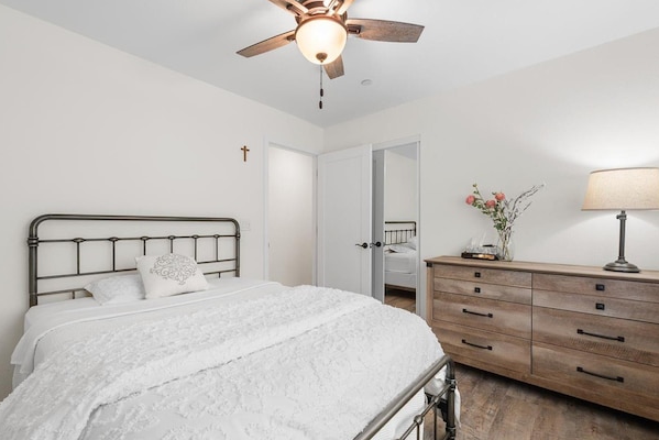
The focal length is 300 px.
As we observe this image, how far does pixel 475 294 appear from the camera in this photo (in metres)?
2.46

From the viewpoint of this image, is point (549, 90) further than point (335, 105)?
No

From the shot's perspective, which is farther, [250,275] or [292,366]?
[250,275]

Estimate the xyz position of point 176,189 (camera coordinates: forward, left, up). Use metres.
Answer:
(2.75, 1.42, 0.28)

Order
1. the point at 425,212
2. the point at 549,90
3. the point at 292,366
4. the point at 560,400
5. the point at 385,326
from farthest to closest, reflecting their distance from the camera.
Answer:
the point at 425,212 → the point at 549,90 → the point at 560,400 → the point at 385,326 → the point at 292,366

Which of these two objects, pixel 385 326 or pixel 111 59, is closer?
pixel 385 326

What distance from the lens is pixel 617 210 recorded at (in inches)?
82.8

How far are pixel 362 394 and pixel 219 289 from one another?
5.04 feet

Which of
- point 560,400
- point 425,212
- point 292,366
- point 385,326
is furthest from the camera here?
point 425,212

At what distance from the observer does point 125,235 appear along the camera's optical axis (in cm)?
243

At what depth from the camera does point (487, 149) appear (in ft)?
9.43

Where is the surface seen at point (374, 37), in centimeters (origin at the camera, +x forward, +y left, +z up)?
(178, -27, 108)

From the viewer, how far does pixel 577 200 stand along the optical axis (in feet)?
7.88

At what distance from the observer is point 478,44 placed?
231cm

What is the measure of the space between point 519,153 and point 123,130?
341cm

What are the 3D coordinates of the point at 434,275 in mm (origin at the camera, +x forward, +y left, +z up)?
(2705, -957, -513)

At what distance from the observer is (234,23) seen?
6.79ft

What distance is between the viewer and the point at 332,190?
3.96 meters

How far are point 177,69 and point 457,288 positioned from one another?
318cm

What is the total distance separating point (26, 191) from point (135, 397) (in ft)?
6.45

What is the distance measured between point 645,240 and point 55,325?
12.3ft

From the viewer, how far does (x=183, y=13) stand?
1.98 m

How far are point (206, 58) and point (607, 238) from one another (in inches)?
139
